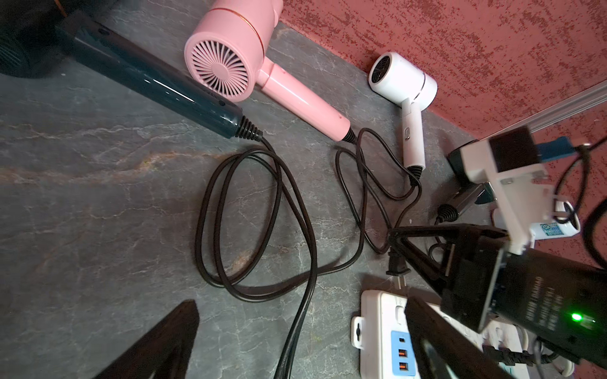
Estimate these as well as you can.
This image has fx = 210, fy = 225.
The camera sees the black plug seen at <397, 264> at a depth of 264 millimeters.
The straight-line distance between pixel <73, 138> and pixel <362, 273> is 296 millimeters.
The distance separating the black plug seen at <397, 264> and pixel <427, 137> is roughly 321 millimeters.
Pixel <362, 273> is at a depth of 257 millimeters.
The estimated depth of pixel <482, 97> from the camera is 521 millimeters.
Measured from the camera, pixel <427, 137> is 468 millimeters away.
